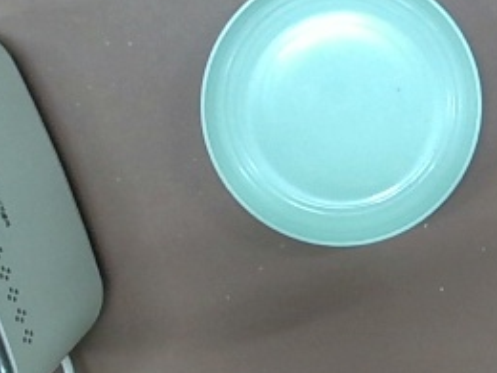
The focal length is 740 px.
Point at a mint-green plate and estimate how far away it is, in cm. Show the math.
Location: (341, 81)
Endpoints: (201, 106), (480, 106)
Span in the image = 480 - 201 = 279 px
Real span: about 19.8 cm
Depth = focal length * real span / span in the image = 740 * 19.8 / 279 = 52.5 cm
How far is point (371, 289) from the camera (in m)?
0.571
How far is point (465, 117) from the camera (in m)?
0.527
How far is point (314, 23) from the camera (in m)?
0.531
